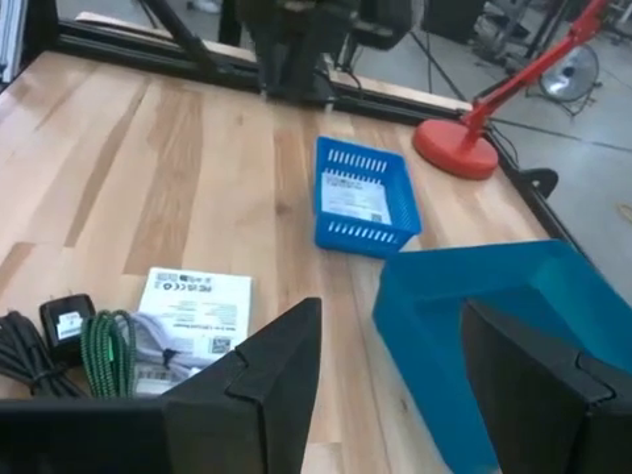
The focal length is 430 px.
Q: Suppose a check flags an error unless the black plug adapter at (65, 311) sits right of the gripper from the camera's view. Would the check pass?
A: No.
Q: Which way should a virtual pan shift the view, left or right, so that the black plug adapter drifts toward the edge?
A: Right.
